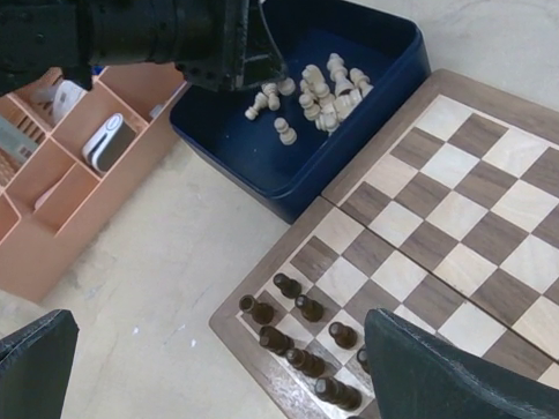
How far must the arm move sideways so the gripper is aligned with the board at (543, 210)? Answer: right: 211 millimetres
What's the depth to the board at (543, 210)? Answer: 327 millimetres
